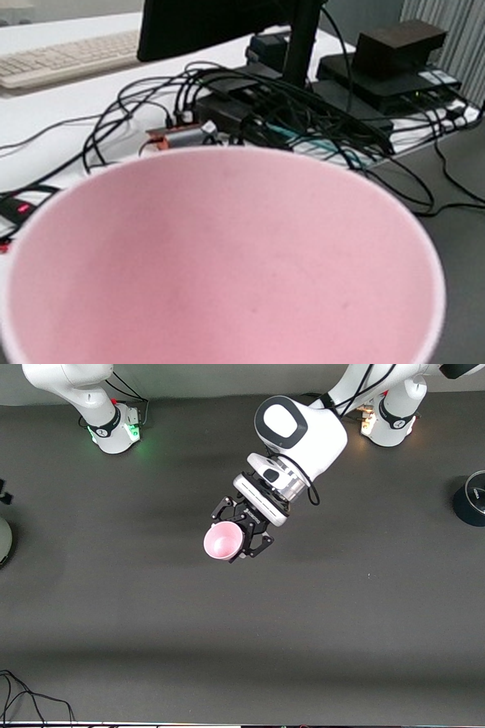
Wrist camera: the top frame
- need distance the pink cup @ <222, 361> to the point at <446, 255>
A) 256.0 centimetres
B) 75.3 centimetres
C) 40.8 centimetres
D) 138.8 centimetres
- B
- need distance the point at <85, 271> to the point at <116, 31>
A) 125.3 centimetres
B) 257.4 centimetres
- A
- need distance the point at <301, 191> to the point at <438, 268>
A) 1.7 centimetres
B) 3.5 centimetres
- B
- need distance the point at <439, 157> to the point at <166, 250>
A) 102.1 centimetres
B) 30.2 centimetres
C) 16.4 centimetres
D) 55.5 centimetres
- A
